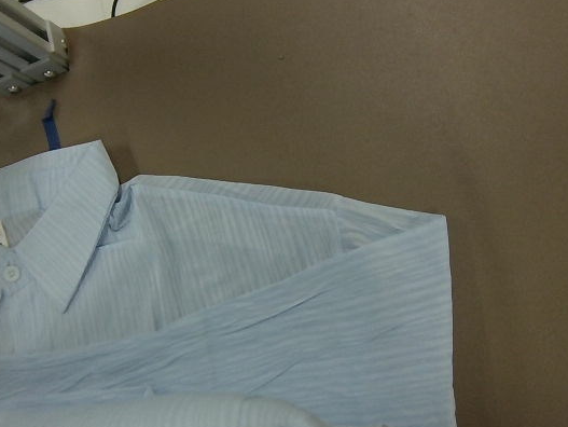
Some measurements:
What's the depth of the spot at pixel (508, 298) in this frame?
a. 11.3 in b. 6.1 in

a. 11.3 in

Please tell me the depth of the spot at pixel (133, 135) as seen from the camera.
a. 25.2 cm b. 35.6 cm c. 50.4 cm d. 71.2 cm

b. 35.6 cm

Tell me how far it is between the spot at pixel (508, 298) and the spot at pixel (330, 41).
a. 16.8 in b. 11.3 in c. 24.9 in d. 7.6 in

d. 7.6 in

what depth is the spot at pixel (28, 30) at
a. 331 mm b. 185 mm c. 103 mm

a. 331 mm

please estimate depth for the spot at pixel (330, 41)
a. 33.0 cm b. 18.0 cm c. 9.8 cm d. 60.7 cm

a. 33.0 cm

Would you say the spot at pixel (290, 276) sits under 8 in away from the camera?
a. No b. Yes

a. No

